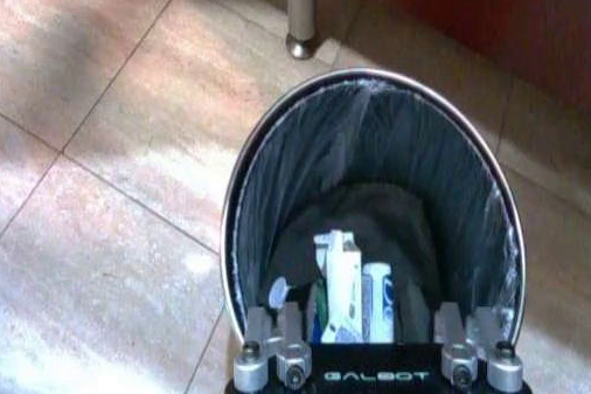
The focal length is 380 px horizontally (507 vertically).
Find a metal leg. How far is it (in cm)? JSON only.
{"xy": [301, 2], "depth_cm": 60.1}
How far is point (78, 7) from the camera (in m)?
0.665
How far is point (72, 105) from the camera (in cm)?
60.0
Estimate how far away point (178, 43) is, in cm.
66.3
